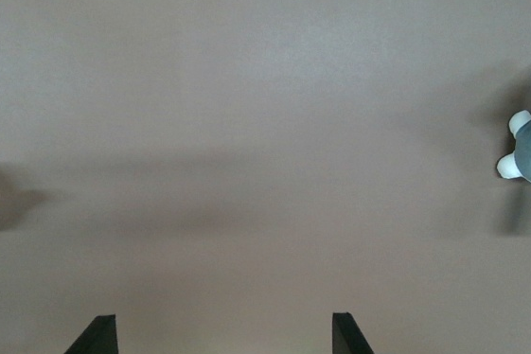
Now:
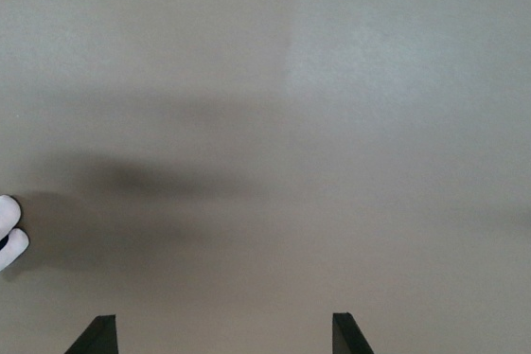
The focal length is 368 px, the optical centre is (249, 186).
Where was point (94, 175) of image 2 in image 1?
[37, 141]
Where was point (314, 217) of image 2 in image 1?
[222, 149]
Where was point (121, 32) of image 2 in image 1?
[43, 19]
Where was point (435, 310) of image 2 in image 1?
[335, 214]
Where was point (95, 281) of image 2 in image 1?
[51, 236]
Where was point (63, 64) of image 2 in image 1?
[0, 52]
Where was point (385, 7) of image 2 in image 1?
out of view
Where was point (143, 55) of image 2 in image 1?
[63, 35]
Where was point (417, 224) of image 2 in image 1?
[304, 142]
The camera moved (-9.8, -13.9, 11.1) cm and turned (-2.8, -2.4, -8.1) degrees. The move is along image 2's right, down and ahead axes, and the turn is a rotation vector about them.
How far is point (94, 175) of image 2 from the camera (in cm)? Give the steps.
In image 1: (37, 141)
Lens distortion: small
With the camera's turn undone = (37, 141) rotated by (2.8, 2.4, 8.1) degrees = (65, 96)
Disparity in y = 96 − 175 = -79 px
Pixels from centre = 96 − 186 = -90 px
Depth = (focal length × move down − pixels from centre × move ahead) / disparity = (368 × (-13.9) − (-90) × 11.1) / (-79) = (-5115.2 − (-999)) / (-79) = -4116.2 / (-79) = 52.1 cm
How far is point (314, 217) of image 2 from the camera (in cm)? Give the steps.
In image 1: (222, 149)
Lens distortion: small
With the camera's turn undone = (222, 149) rotated by (2.8, 2.4, 8.1) degrees = (244, 129)
Disparity in y = 129 − 217 = -88 px
Pixels from centre = 129 − 186 = -57 px
Depth = (focal length × move down − pixels from centre × move ahead) / disparity = (368 × (-13.9) − (-57) × 11.1) / (-88) = (-5115.2 − (-632.7)) / (-88) = -4482.5 / (-88) = 50.9 cm
